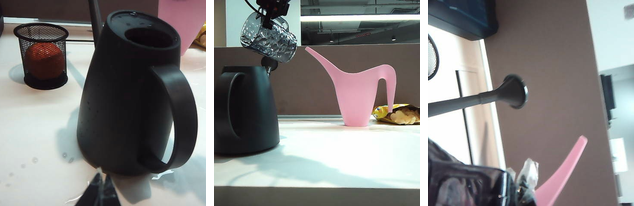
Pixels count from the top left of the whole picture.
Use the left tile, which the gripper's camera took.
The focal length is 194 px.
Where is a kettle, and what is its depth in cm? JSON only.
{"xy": [126, 98], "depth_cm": 19.5}
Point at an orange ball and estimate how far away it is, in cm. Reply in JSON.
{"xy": [44, 55], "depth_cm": 33.8}
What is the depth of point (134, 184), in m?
0.246
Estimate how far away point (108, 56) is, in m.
0.191
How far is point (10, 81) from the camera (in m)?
0.375
